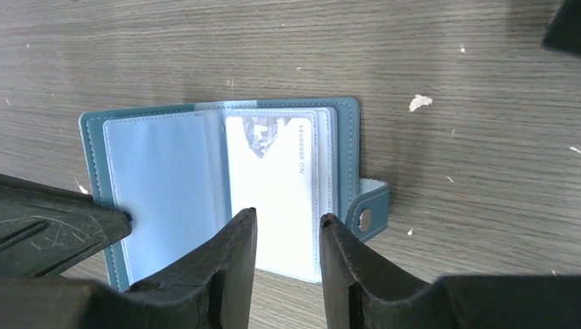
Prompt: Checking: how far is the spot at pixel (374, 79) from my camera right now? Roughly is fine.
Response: 17 centimeters

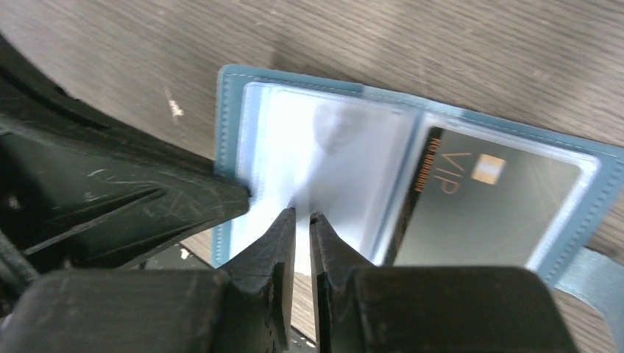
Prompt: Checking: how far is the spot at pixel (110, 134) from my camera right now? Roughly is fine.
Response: 12 centimeters

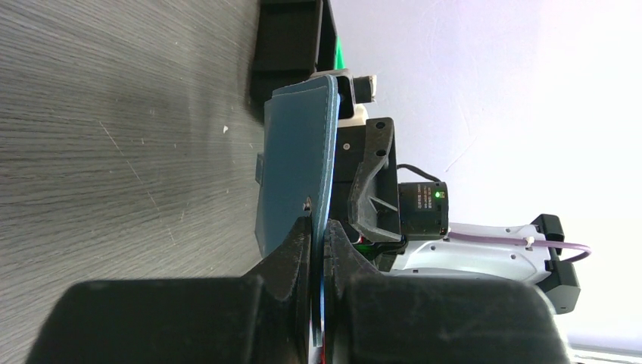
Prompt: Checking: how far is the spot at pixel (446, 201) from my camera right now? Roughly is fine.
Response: 32 centimeters

